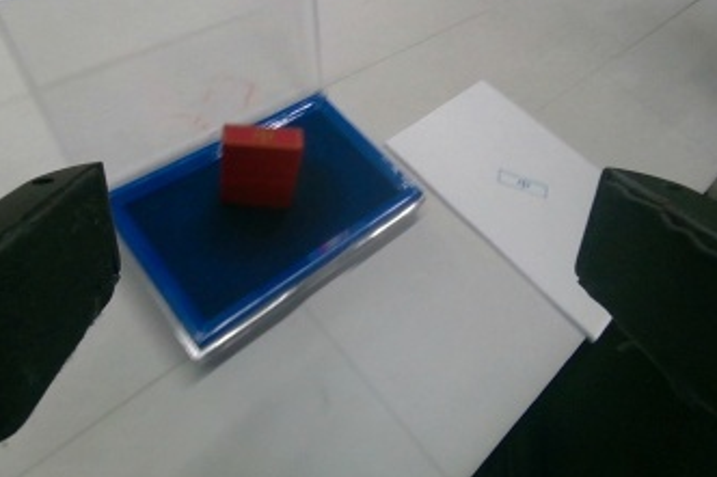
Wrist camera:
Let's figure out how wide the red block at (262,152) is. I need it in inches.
My estimate is 1.2 inches.
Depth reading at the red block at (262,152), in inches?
The camera is 7.5 inches from the red block at (262,152).
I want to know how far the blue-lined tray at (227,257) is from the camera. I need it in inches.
Roughly 8.0 inches from the viewpoint.
